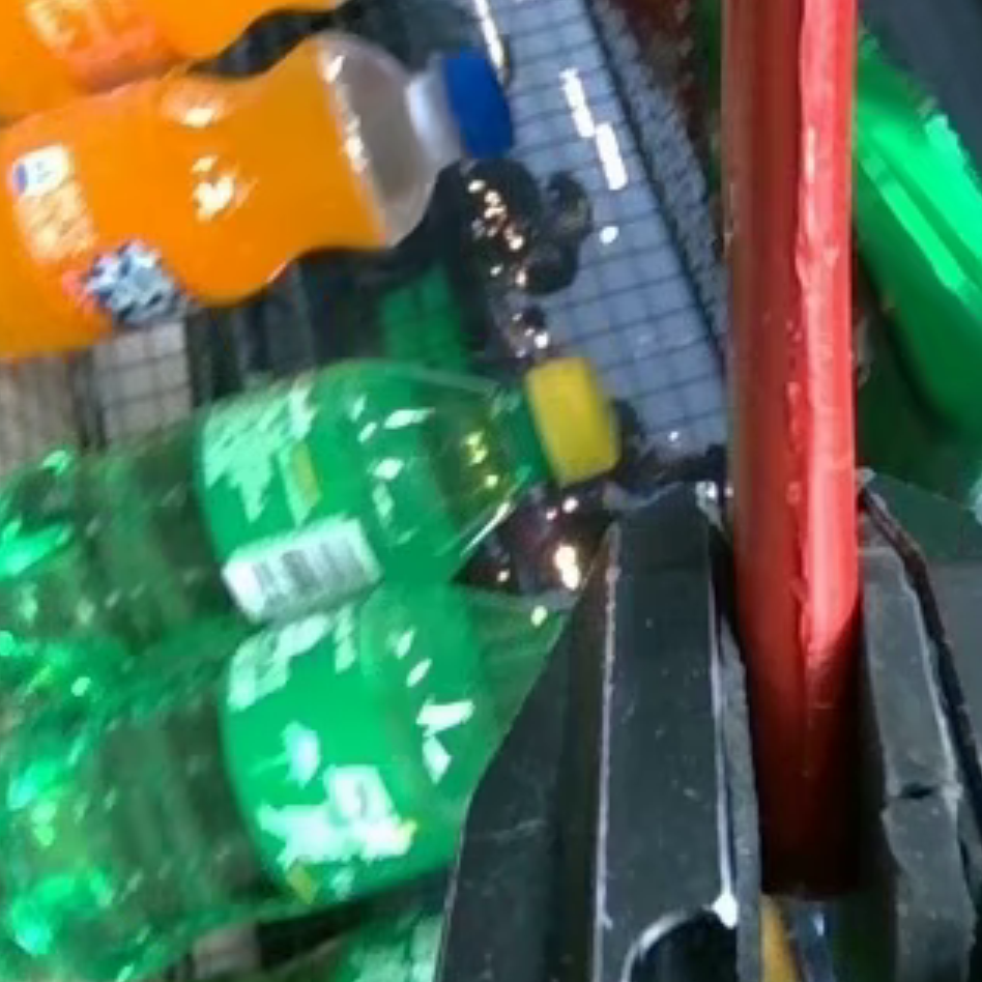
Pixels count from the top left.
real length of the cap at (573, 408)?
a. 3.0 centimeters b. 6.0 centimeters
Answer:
a.
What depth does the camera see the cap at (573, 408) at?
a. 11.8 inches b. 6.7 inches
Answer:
a.
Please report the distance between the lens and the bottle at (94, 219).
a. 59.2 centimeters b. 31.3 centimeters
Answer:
b.
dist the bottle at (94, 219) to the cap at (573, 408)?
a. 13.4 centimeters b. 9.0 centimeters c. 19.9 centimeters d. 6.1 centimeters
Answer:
a.
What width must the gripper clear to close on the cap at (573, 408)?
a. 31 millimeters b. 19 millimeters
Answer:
b.
